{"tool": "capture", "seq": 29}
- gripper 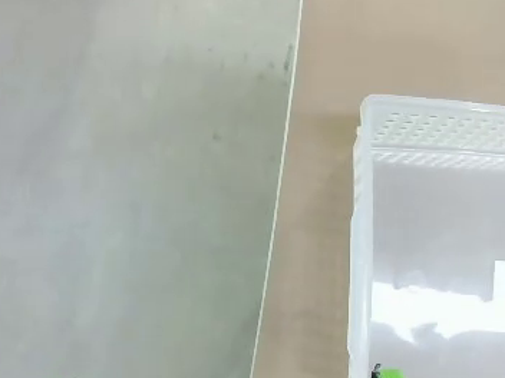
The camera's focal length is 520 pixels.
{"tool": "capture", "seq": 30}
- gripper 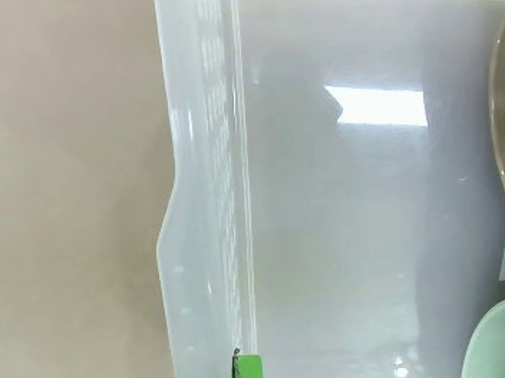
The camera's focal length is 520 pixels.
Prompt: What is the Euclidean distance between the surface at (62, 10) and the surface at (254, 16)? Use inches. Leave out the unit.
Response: 2.6

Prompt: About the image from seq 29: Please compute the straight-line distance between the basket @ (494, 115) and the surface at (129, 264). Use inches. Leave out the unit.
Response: 39.7

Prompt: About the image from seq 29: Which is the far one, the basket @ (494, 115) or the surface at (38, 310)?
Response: surface at (38, 310)

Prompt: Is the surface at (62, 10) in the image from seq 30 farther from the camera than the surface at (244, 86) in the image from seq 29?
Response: No

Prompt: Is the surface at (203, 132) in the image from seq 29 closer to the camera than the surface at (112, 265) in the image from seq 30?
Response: No

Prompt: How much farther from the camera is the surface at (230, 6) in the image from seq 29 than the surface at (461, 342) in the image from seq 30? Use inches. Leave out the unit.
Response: 42.4

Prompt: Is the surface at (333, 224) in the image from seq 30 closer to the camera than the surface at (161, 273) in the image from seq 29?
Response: Yes

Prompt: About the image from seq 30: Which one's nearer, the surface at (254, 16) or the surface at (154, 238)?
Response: surface at (254, 16)

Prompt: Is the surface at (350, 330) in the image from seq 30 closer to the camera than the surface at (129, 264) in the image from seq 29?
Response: Yes

